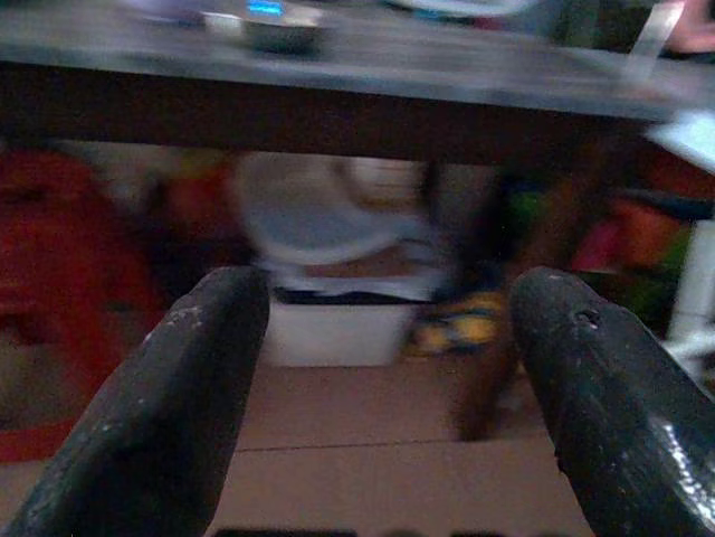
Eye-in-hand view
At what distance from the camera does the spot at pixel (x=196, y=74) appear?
Around 36.9 cm
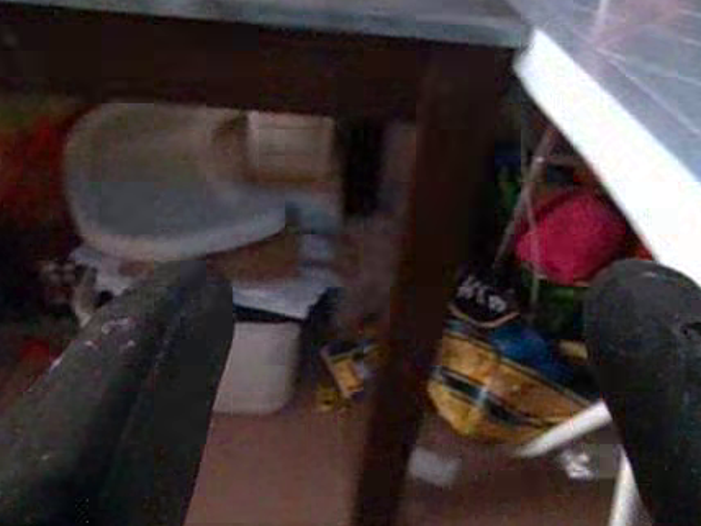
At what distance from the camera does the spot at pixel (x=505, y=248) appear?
Around 100.0 cm
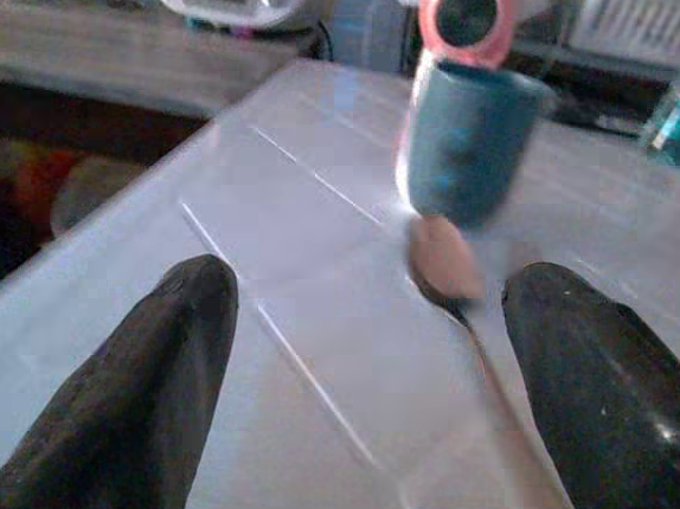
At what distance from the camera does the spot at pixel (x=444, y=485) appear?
Around 14.2 cm
